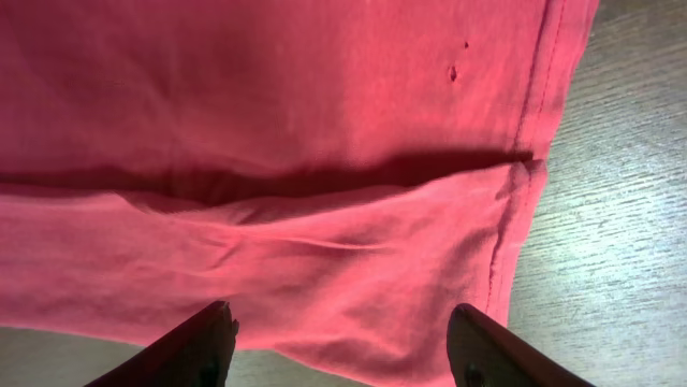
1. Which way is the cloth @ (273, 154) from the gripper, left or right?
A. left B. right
A.
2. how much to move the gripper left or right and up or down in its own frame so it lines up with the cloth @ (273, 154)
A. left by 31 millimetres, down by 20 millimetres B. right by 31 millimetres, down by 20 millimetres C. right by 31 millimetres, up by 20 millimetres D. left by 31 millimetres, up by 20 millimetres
D.
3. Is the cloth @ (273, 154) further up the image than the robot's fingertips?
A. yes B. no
A.
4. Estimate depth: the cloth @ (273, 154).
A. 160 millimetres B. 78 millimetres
A.
